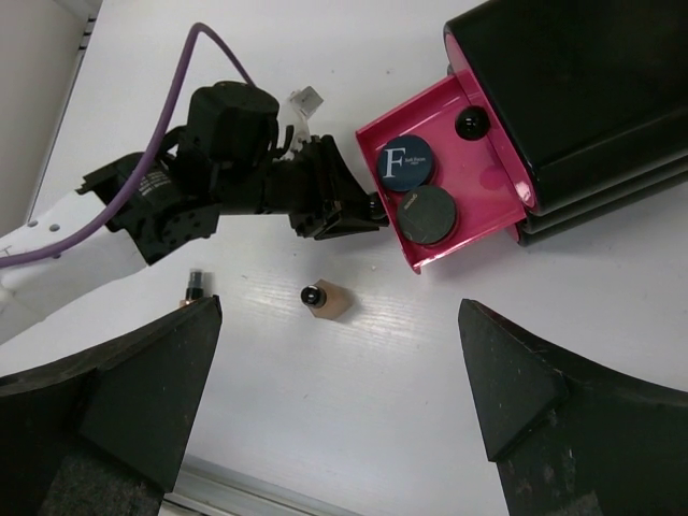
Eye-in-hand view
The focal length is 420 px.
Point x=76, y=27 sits 0.792m from the camera.
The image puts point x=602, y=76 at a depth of 0.318m.
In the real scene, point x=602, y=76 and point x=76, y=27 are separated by 0.907m, point to point.
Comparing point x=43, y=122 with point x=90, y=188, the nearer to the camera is point x=90, y=188.
